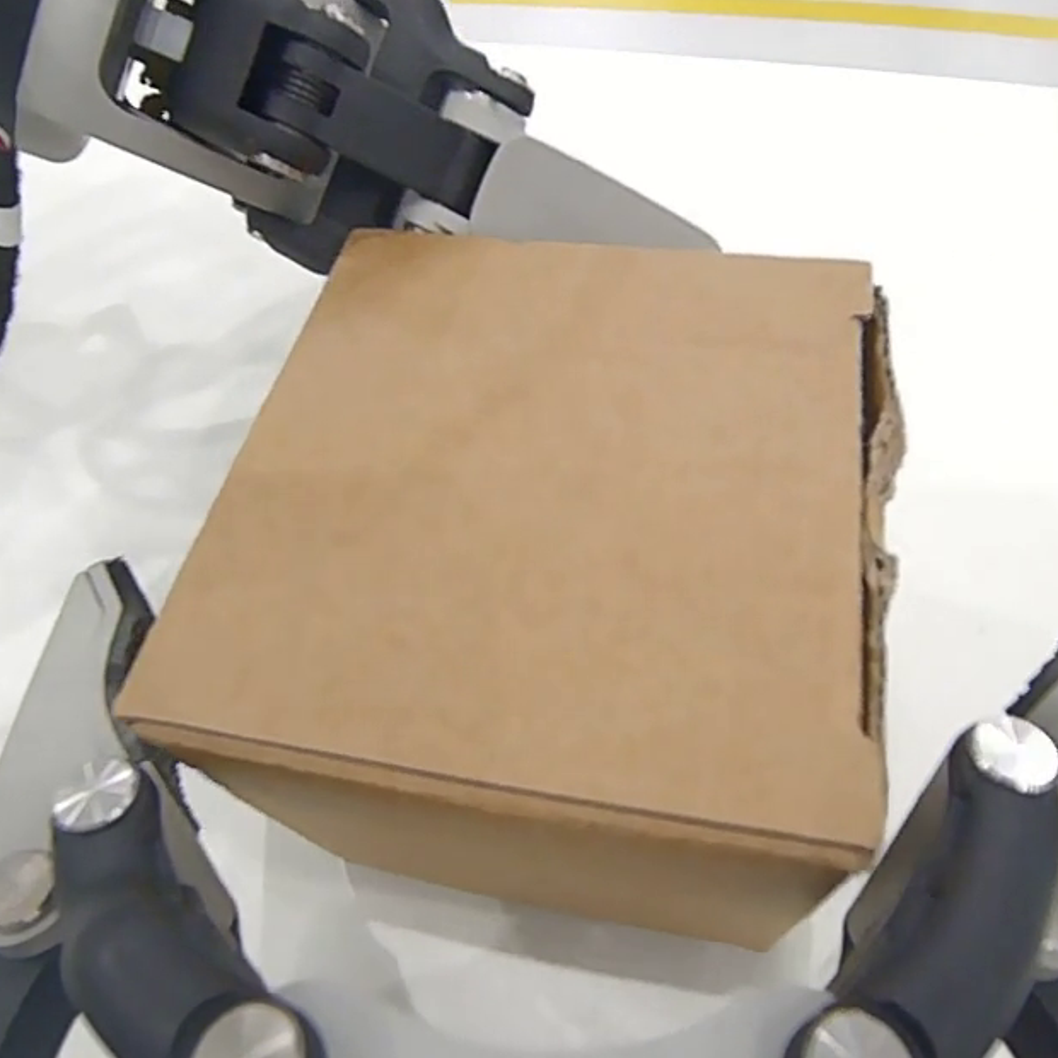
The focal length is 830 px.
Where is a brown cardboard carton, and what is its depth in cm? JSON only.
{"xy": [528, 601], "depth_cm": 8.8}
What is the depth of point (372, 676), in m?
0.09
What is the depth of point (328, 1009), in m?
0.06
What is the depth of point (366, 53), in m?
0.15
